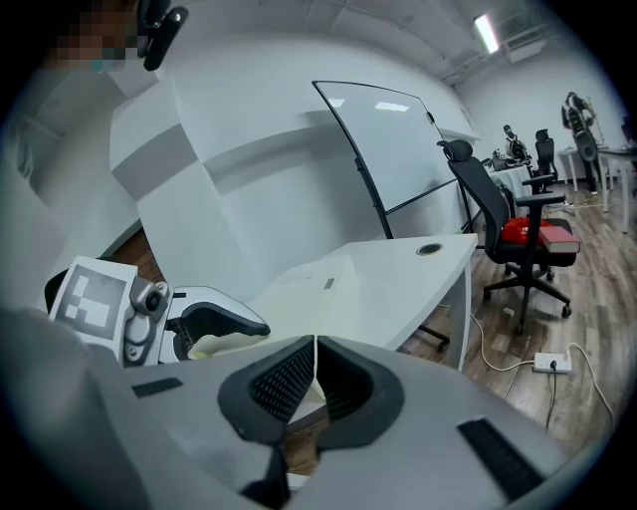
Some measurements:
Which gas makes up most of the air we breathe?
Nitrogen
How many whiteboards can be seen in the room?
There is one whiteboard.
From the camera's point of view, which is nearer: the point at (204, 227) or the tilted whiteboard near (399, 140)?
The point at (204, 227).
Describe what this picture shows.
A wide-angle view over a gripper with black fingertips shows a white table, a whiteboard, office chairs and a power strip on a wood-look floor in a white-walled room.
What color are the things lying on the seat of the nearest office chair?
They are red.
